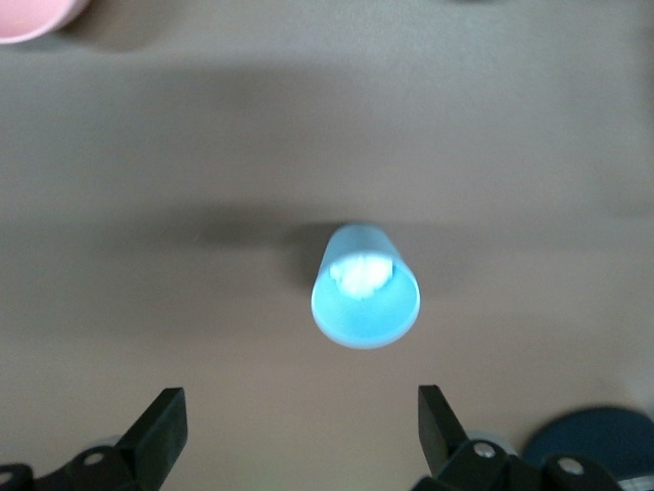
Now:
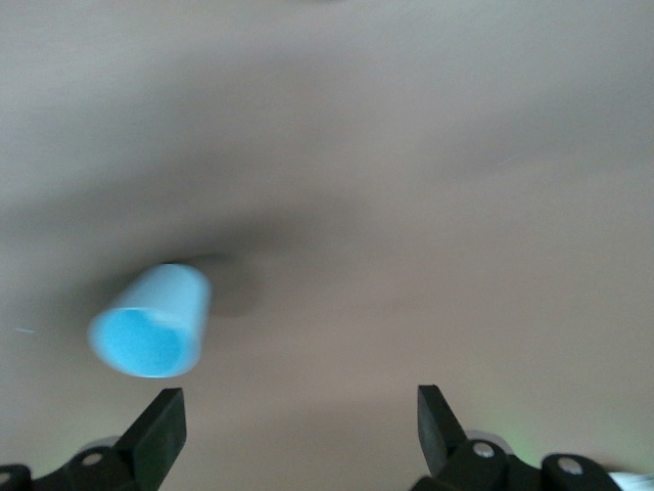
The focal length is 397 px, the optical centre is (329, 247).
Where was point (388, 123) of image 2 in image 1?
[84, 172]
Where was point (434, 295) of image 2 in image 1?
[144, 345]
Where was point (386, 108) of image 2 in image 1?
[81, 158]
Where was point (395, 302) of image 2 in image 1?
[105, 344]
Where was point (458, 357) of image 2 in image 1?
hidden
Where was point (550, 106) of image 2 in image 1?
[237, 195]
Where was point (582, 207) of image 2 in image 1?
[279, 294]
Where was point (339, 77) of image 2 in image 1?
[31, 117]
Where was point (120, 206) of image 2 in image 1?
out of view
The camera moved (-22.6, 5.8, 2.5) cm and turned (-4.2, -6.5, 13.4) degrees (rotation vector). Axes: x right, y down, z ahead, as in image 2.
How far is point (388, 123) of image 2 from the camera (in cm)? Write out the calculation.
Match in image 1: (84, 172)
Lens distortion: small
Without the rotation = (84, 172) rotated by (4.2, 6.5, -13.4) degrees = (127, 198)
Disparity in x = 127 - 388 = -261 px
Pixels from centre = 127 - 329 = -202 px
Depth = (focal length × move right - pixels from centre × move ahead) / disparity = (397 × (-22.6) - (-202) × 2.5) / (-261) = (-8972.2 - (-505)) / (-261) = -8467.2 / (-261) = 32.4 cm
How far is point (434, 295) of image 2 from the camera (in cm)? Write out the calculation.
Match in image 1: (144, 345)
Lens distortion: small
Without the rotation = (144, 345) rotated by (4.2, 6.5, -13.4) degrees = (221, 344)
Disparity in x = 221 - 434 = -213 px
Pixels from centre = 221 - 329 = -108 px
Depth = (focal length × move right - pixels from centre × move ahead) / disparity = (397 × (-22.6) - (-108) × 2.5) / (-213) = (-8972.2 - (-270)) / (-213) = -8702.2 / (-213) = 40.9 cm
